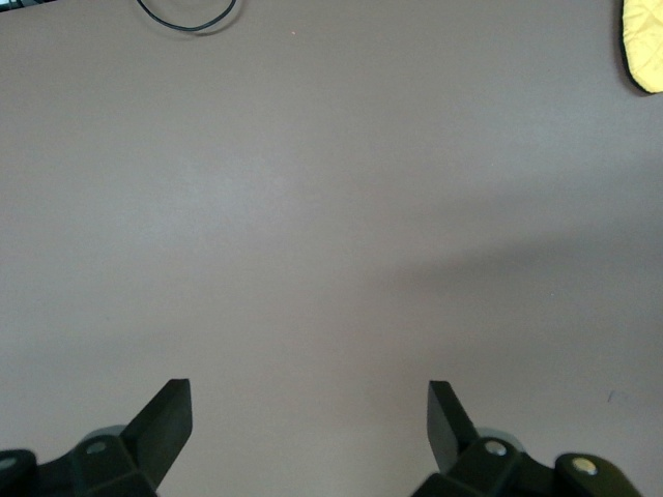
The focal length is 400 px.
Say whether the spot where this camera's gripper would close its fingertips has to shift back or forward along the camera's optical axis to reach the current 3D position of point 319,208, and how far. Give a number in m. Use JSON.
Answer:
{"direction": "forward", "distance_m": 0.398}

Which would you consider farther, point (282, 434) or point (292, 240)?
point (282, 434)

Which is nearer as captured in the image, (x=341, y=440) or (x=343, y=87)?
(x=343, y=87)

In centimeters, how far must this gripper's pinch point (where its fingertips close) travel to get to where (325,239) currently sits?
41.2

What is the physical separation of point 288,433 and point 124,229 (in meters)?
0.39

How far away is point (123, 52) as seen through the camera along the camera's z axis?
545mm

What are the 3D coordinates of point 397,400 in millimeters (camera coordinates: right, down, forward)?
(93, 219, 595)

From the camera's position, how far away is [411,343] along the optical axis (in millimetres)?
583

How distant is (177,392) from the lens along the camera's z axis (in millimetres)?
138

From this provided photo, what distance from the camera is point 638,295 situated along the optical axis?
56.2cm

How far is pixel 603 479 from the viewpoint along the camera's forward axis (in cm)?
9.1

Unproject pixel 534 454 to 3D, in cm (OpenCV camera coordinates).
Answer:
(30.0, 30.3, 59.9)

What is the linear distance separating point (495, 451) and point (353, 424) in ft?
1.78

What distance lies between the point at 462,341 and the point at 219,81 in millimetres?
500

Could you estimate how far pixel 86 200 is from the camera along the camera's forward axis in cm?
57.4

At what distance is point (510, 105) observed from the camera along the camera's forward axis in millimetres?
535

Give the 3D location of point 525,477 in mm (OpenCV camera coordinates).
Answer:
(47, 56, 99)

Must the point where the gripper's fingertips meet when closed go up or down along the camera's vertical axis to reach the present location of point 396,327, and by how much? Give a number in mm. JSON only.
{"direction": "down", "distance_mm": 46}

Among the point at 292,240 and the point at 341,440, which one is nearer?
the point at 292,240

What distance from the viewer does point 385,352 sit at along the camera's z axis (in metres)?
0.59

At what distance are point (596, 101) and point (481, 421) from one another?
18.76 inches

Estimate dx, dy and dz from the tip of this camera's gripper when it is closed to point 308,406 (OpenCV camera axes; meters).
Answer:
(-0.030, 0.169, 0.438)

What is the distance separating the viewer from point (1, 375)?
615mm

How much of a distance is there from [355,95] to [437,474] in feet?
1.72

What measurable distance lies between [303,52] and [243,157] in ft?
0.53
